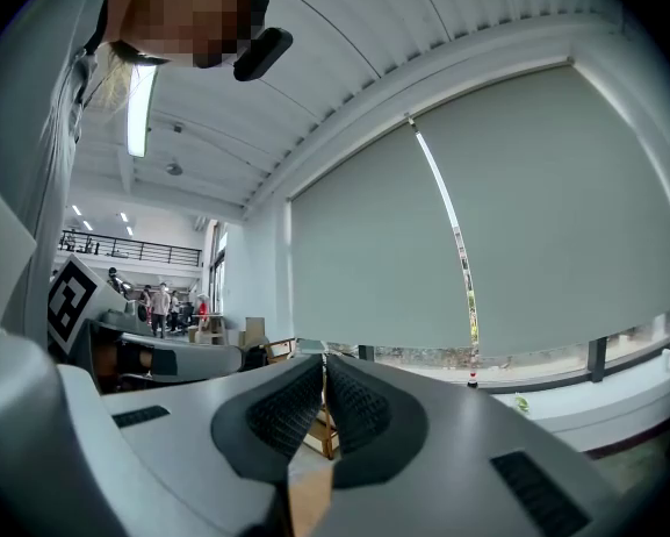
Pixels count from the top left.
Find the distance between the point at (395,176) and the camera. (Unit: centimeters) About 138 cm
how far away is the point at (193,223) from the camera in this shot
(Unit: centimeters) About 554 cm
How far from the camera would you say the point at (214,235) is (centimeters)? About 570 cm
Are the camera and the point at (393,260) separated by more than 70 cm? Yes or no? Yes
Checking: how far is the point at (227,283) from my camera right now (centimeters)? About 345 cm
Determine the distance from the point at (214,235) to the point at (395,176). (Unit: centimeters) About 670 cm
At what distance from the camera does the point at (216,258) appear (centimeters)? About 524 cm
